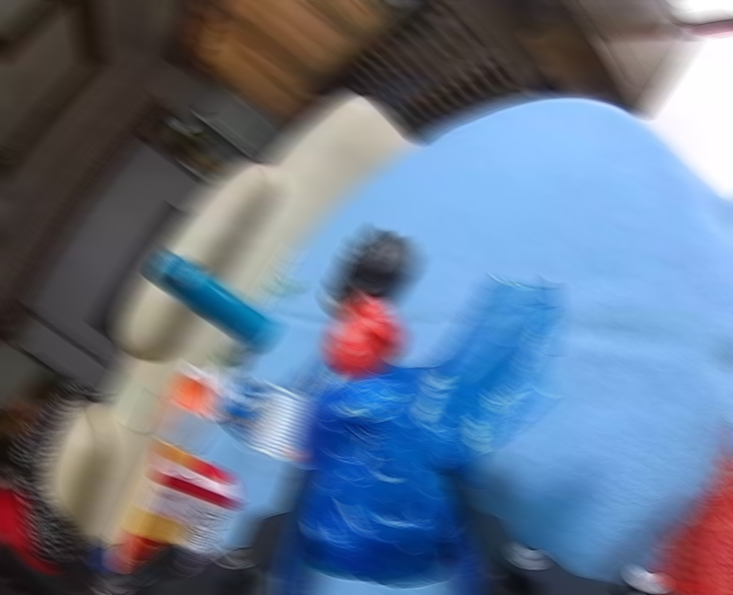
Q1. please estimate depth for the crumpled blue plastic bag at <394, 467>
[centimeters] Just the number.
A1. 9.6

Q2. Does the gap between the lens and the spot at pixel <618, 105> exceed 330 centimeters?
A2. no

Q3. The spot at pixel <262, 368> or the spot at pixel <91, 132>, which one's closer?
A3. spot at pixel <262, 368>

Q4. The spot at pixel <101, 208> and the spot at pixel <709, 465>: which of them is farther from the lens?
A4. spot at pixel <101, 208>

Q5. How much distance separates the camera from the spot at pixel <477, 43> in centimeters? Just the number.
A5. 163.1

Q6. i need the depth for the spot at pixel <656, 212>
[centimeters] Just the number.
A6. 22.5

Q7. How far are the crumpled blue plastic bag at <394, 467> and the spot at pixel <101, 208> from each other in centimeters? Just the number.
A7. 457.9

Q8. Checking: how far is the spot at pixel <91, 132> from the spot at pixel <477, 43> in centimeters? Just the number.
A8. 380.8

